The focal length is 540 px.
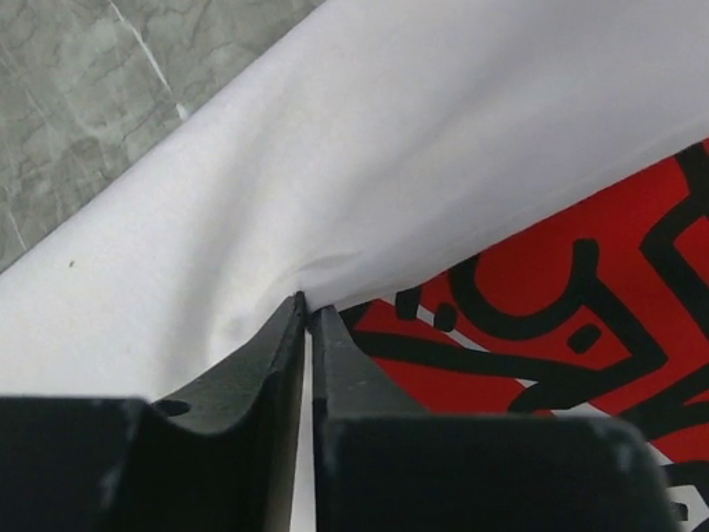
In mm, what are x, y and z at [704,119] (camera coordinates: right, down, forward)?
(91, -38, 142)

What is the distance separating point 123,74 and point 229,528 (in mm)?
135

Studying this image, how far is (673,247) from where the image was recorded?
0.497 feet

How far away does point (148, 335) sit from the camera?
161mm

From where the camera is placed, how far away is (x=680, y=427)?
16.4 cm

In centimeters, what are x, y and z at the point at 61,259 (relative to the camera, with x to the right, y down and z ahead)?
(-8.8, -0.2, 15.9)

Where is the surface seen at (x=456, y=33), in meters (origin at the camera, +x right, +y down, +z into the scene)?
(0.026, -0.058, 0.135)

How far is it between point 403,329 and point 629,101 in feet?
0.281

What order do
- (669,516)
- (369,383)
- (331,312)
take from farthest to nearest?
(331,312) > (369,383) > (669,516)

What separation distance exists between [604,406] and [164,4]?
0.172m

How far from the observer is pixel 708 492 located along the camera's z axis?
0.168 metres

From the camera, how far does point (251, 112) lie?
5.64 inches

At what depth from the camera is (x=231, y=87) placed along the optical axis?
143 mm

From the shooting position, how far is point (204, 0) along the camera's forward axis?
5.76 inches

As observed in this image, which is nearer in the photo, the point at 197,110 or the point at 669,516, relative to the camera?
the point at 669,516

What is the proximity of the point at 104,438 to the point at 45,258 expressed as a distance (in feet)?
0.491

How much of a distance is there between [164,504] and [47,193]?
0.149 meters

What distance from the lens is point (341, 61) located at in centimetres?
13.9

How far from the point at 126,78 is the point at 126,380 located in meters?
0.091

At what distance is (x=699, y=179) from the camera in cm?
14.7

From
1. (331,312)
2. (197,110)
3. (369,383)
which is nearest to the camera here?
(369,383)

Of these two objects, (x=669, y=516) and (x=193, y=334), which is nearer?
(x=669, y=516)
